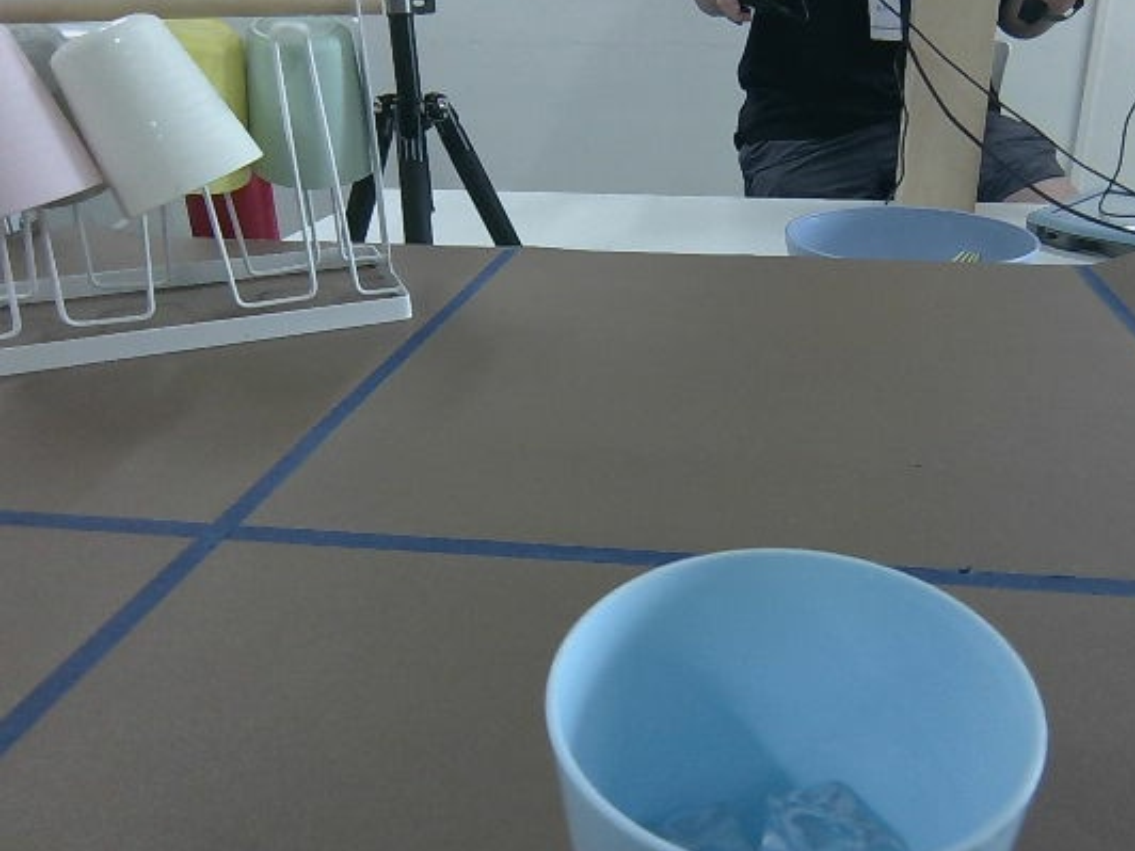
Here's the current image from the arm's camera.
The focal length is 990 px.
will need to grip the cup at (158, 131), how wide is it
In cm, please. Return JSON.
=> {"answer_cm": 6.4}
What distance separates the bowl at (850, 233) from the camera in cm? Return JSON.
=> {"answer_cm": 85.0}
